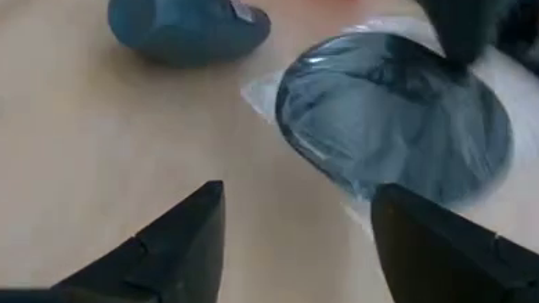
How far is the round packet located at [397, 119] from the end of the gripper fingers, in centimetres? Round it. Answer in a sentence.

The straight-line distance between the gripper tips and the round packet located at [397, 119] is 8 centimetres.

